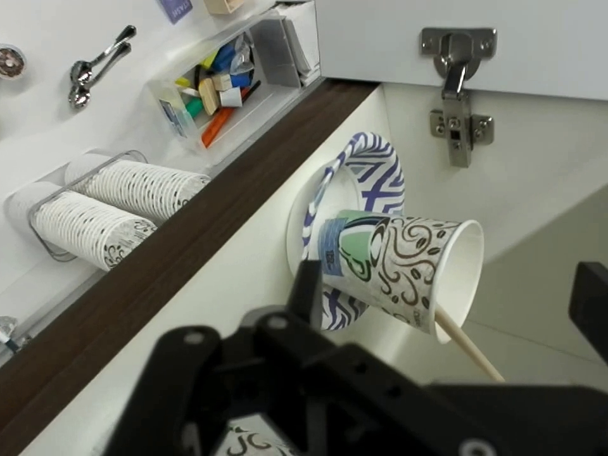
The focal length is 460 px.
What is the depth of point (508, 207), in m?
0.424
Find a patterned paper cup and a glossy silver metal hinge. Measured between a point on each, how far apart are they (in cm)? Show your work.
Patterned paper cup: pixel (401, 261), depth ≈ 30.7 cm
Glossy silver metal hinge: pixel (458, 46), depth ≈ 34.3 cm
Difference in the image plane ≈ 16.3 cm
Depth difference = 34.3 − 30.7 = 3.6 cm
Straight-line distance = √(difference in the image plane² + depth difference²) = √(16.3² + 3.6²) = 16.7 cm
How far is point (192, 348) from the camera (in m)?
0.103
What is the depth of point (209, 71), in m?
1.008
